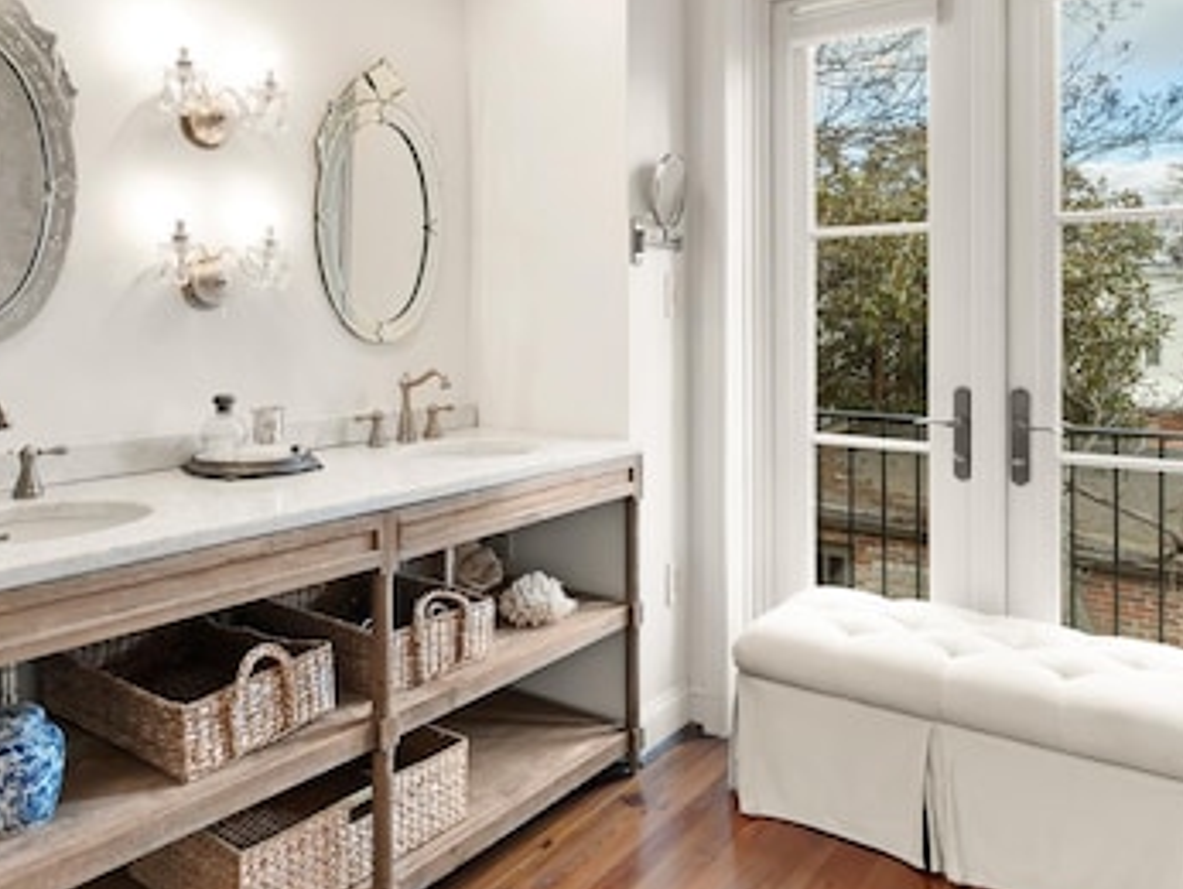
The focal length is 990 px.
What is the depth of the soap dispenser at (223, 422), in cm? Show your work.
Edge pixels: (223, 392), (223, 460)
True size ≈ 15.0 cm
Apparent size = 460 - 392 = 68 px
Depth = focal length × true size / apparent size = 990 × 15.0 / 68 = 218.4 cm
